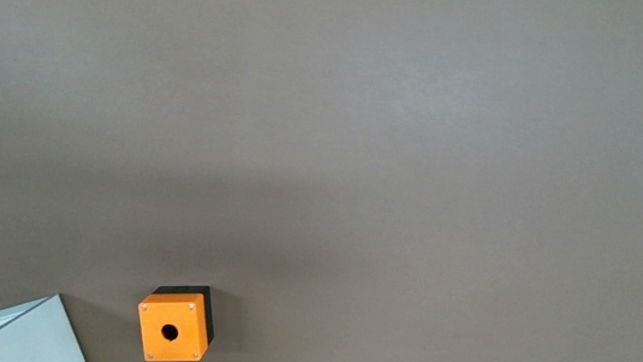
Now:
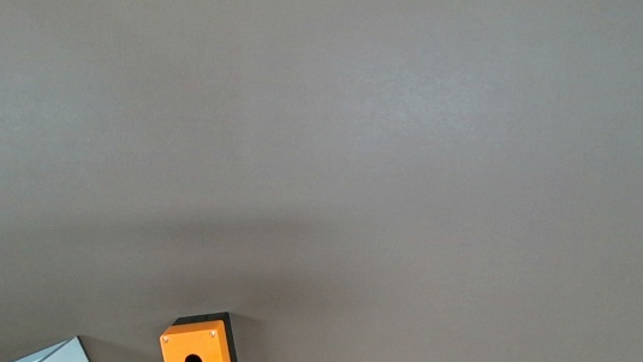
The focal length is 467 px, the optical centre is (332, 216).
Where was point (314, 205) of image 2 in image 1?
[304, 189]
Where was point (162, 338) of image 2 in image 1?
[141, 306]
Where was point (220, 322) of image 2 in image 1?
[200, 296]
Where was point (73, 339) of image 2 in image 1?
[55, 296]
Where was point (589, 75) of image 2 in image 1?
[592, 89]
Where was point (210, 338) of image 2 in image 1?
[189, 310]
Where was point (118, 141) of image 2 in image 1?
[114, 105]
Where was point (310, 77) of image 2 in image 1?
[313, 61]
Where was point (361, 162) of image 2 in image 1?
[355, 153]
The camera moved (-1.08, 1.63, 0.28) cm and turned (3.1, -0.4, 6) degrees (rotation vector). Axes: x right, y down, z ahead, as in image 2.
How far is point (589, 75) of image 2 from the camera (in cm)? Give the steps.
In image 1: (592, 89)
Lens distortion: small
Corrected for the turn = (592, 89) rotated by (-3.1, 0.4, -6) degrees = (579, 89)
Disparity in y = 89 - 75 = 14 px
Pixels from centre = 89 - 216 = -127 px
Depth = (focal length * move down - pixels from centre * move ahead) / disparity = (467 * 1.63 - (-127) * 0.28) / 14 = (761.21 - (-35.56)) / 14 = 796.77 / 14 = 56.9 cm
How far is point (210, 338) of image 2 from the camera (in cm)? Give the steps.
In image 1: (189, 310)
Lens distortion: small
Corrected for the turn = (189, 310) rotated by (-3.1, 0.4, -6) degrees = (203, 351)
Disparity in y = 351 - 338 = 13 px
Pixels from centre = 351 - 216 = 135 px
Depth = (focal length * move down - pixels from centre * move ahead) / disparity = (467 * 1.63 - 135 * 0.28) / 13 = (761.21 - 37.8) / 13 = 723.41 / 13 = 55.6 cm
